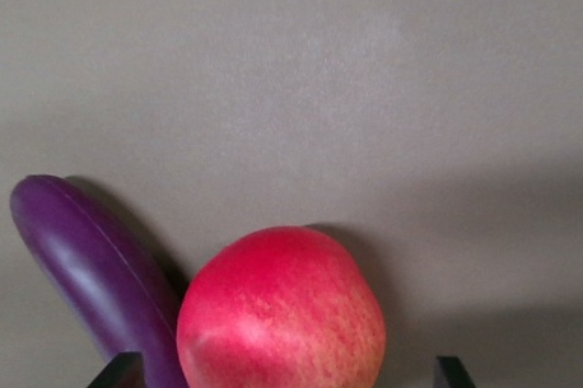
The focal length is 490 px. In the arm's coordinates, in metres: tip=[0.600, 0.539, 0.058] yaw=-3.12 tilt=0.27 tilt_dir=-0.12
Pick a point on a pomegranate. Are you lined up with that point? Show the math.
Pomegranate: at (280, 322)
Going straight down, the gripper lands at: (292, 366)
Offset right in the picture ≈ -0.002 m
Offset up in the picture ≈ 0.018 m
Picture right, in the arm's axes = (cos(yaw), sin(yaw)) = (cos(-3.12), sin(-3.12)) = (-1.000, -0.022)
Picture up, in the arm's axes = (-sin(yaw), cos(yaw)) = (0.022, -1.000)
Move = offset right × picture right + offset up × picture up = -0.002 × (-1.000, -0.022) + 0.018 × (0.022, -1.000) = (0.002, -0.018) m
New position = tip + move = (0.600, 0.539) + (0.002, -0.018) = (0.602, 0.521) m
Distance to move = √(0.002² + (-0.018)²) = 0.018 m
Lined up (within 0.02 m)? 0.018 < 0.02, so yes
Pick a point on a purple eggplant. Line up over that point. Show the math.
Purple eggplant: at (108, 277)
Going straight down, the gripper lands at: (292, 366)
Offset right in the picture ≈ -0.092 m
Offset up in the picture ≈ 0.018 m
Picture right, in the arm's axes = (cos(yaw), sin(yaw)) = (cos(-3.12), sin(-3.12)) = (-1.000, -0.022)
Picture up, in the arm's axes = (-sin(yaw), cos(yaw)) = (0.022, -1.000)
Move = offset right × picture right + offset up × picture up = -0.092 × (-1.000, -0.022) + 0.018 × (0.022, -1.000) = (0.092, -0.016) m
New position = tip + move = (0.600, 0.539) + (0.092, -0.016) = (0.692, 0.523) m
Distance to move = √(0.092² + (-0.016)²) = 0.093 m
Lined up before moving (within 0.02 m)? 0.093 ≥ 0.02, so no
